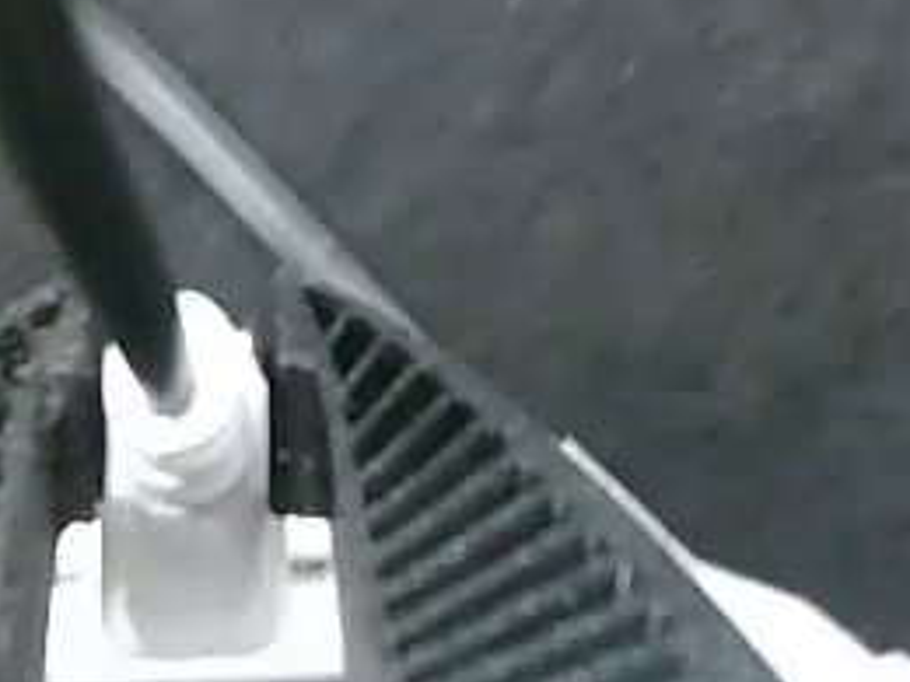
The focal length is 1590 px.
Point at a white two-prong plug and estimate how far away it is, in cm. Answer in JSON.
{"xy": [180, 526], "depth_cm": 12.2}
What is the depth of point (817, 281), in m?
0.163
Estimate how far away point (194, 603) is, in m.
0.125
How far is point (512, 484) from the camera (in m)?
0.105
